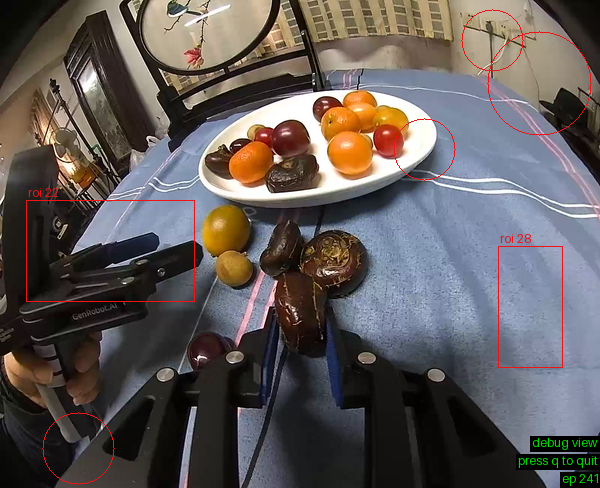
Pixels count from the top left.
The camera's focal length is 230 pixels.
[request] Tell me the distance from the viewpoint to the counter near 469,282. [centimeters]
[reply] I'd say 11.1 cm.
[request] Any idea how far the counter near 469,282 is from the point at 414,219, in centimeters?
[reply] Estimated: 5.8 cm.
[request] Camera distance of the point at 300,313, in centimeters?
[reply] Roughly 10.5 cm.
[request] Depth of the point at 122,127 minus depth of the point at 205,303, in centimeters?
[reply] Something like 84.6 cm.
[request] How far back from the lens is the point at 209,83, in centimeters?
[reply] About 35.0 cm.
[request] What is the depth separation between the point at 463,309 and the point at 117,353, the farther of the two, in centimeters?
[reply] Close to 4.7 cm.
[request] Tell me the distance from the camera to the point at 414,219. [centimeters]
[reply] Close to 14.7 cm.
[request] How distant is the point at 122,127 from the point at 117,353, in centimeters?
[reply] 162.7 cm
